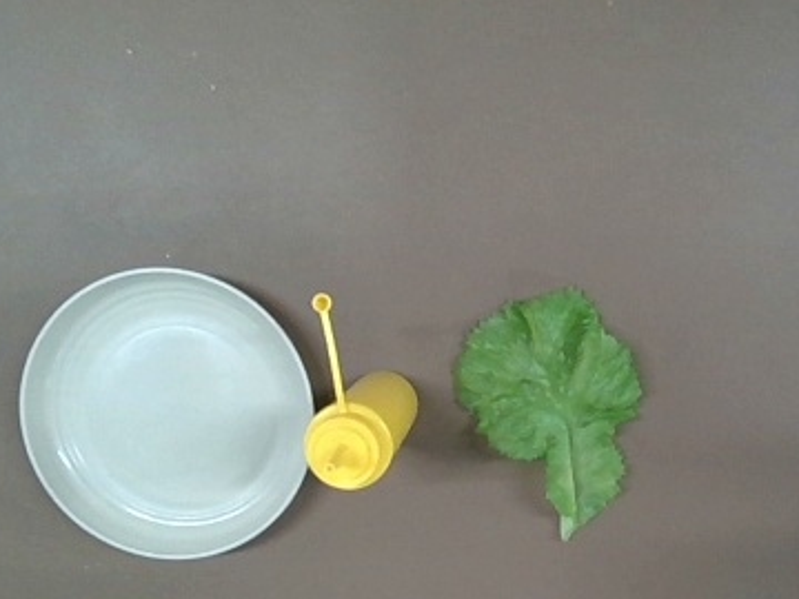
1. Suppose the picture is spun 180°: on which side of the green lettuce leaf at (549, 387) does the yellow squeeze bottle at (356, 433) land, right or left?
right
2. If the green lettuce leaf at (549, 387) is nudged a bit to the left in the camera view, does the horizontal gap between it and the yellow squeeze bottle at (356, 433) shrink?
yes
